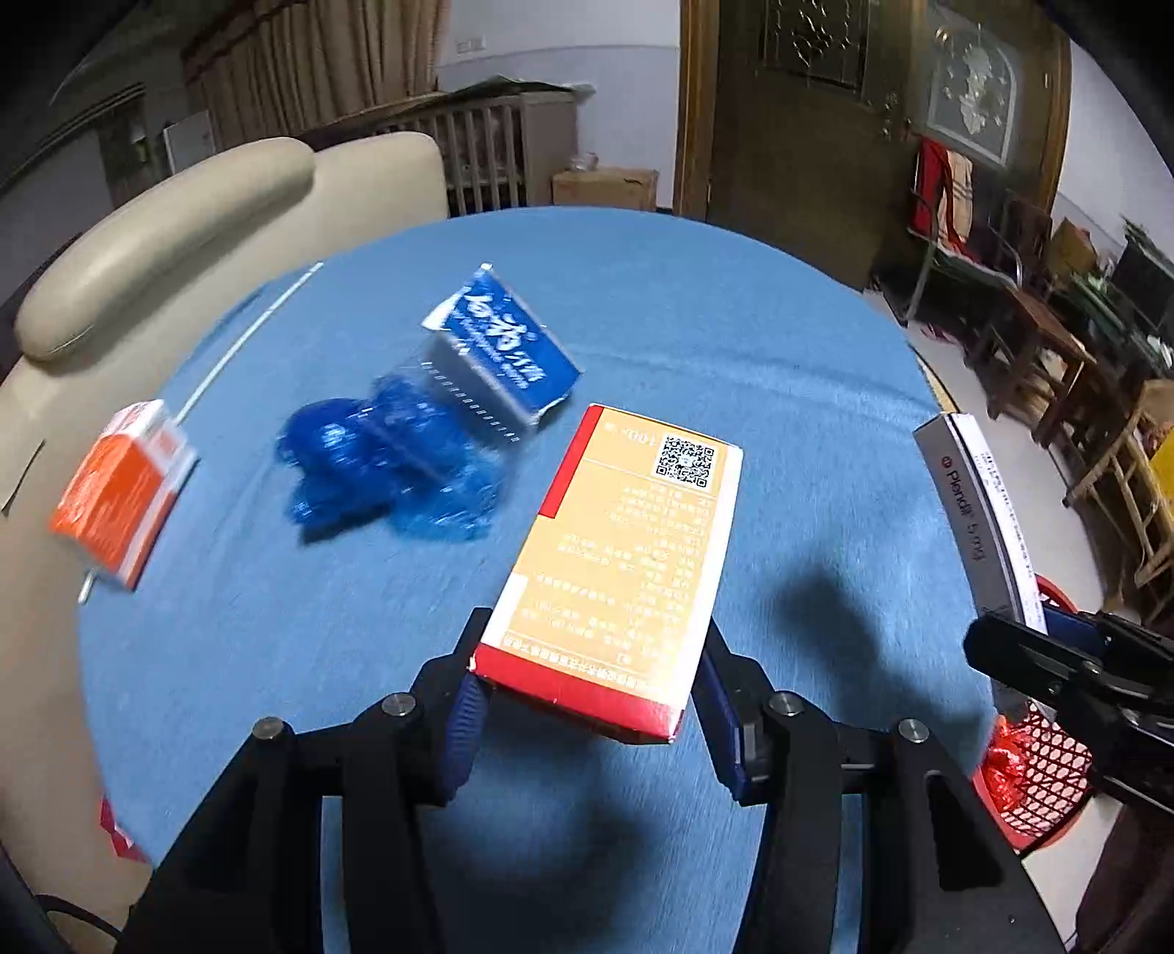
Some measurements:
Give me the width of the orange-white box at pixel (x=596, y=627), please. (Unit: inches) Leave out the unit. 1.8
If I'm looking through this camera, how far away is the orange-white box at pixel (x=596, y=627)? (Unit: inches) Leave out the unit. 3.8
